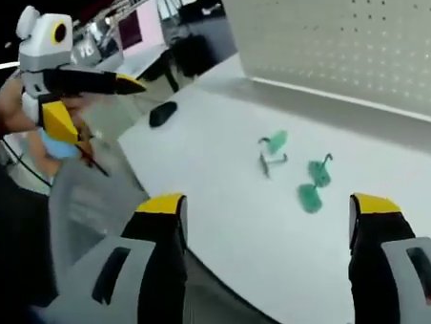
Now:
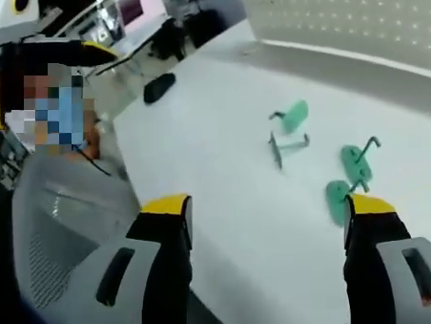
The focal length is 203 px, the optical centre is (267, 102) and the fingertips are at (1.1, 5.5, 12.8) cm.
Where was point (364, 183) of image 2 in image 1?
[323, 185]
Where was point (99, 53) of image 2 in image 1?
[130, 84]
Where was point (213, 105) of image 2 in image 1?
[212, 132]
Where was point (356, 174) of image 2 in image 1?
[319, 179]
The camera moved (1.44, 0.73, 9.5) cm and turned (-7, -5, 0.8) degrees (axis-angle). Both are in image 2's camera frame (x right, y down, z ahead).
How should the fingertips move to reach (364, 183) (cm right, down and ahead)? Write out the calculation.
Same point in image 1: (323, 185)
Lens distortion: large, but it has little effect on this depth
Without the rotation = (323, 185) rotated by (7, 5, -0.8) degrees = (341, 158)
Parallax in y = 158 - 183 = -25 px
Pixels from centre = 158 - 102 = 56 px
Depth = (focal length × move down - pixels from centre × move ahead) / parallax = (203 × 0.73 - 56 × 9.5) / (-25) = (148.19 - 532) / (-25) = -383.81 / (-25) = 15.4 cm
Right of the camera ≈ 8.6 cm
Down from the camera ≈ 7.1 cm
From the fingertips = (right, down, depth) - fingertips = (8.6, 7.1, 15.4) - (1.1, 5.5, 12.8) = (7.5, 1.6, 2.6) cm
Would closing now pinch that exact spot? no
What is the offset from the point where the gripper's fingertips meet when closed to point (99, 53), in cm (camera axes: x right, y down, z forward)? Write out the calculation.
Same point in image 1: (130, 84)
Lens distortion: too large to triangulate
Estimated depth ≈ 15.6 cm
Right of the camera ≈ -18.0 cm
Down from the camera ≈ -5.3 cm
From the fingertips = (right, down, depth) - fingertips = (-18.0, -5.3, 15.6) - (1.1, 5.5, 12.8) = (-19.1, -10.8, 2.8) cm
Would closing now pinch that exact spot? no
